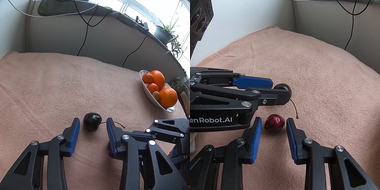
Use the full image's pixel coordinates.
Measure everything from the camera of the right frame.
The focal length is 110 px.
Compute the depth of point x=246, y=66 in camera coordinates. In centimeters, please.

21 centimeters

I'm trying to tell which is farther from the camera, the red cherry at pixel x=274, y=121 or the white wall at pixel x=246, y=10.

The white wall

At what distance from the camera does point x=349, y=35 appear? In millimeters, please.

280 millimeters

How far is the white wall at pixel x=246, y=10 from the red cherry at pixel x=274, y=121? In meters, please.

0.35 meters

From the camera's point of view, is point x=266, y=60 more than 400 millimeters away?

No

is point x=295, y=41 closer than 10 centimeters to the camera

No

